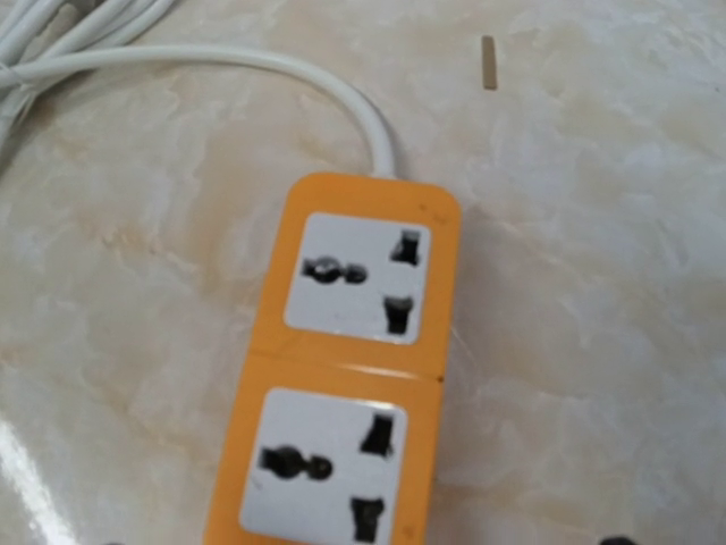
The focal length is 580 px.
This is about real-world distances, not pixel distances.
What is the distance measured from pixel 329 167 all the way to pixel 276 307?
73mm

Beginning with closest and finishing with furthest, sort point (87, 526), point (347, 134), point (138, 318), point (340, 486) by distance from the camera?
1. point (340, 486)
2. point (87, 526)
3. point (138, 318)
4. point (347, 134)

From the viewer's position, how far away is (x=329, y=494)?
12.4cm

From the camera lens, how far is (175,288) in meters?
0.183

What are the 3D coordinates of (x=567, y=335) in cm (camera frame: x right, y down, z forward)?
(6.4, 1.9, 17.0)

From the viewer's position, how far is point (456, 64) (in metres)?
0.221

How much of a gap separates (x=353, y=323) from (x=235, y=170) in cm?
8.9

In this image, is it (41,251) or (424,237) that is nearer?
(424,237)

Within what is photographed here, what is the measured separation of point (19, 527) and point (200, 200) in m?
0.121

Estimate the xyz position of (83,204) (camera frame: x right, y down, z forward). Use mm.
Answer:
(-101, -25, 200)

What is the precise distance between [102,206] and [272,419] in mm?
115

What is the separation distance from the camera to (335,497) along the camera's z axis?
0.405 feet

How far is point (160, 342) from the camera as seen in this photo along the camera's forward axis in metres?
0.176

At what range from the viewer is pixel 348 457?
0.418 feet

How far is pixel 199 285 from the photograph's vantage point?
7.22 inches

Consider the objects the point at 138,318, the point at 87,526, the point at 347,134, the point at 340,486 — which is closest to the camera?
the point at 340,486

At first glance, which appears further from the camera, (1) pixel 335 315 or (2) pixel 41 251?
(2) pixel 41 251

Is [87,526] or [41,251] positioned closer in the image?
[87,526]

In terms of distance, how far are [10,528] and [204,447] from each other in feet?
0.220

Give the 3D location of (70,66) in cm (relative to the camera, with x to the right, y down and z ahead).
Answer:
(-11.7, -8.4, 21.4)

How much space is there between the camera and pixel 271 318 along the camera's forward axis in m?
0.143

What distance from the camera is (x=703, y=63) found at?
0.218m

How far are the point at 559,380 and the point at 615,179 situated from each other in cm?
7.8
